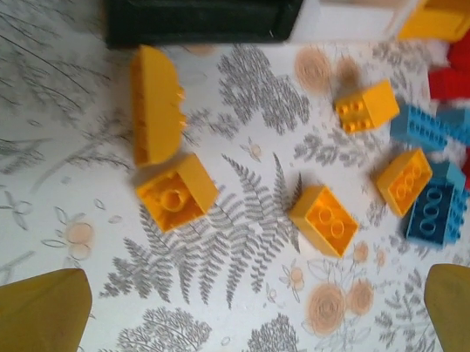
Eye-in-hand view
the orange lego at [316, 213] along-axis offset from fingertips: 13.6 centimeters
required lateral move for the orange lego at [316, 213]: right
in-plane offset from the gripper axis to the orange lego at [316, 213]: right: 4.5 centimeters, down: 7.4 centimeters
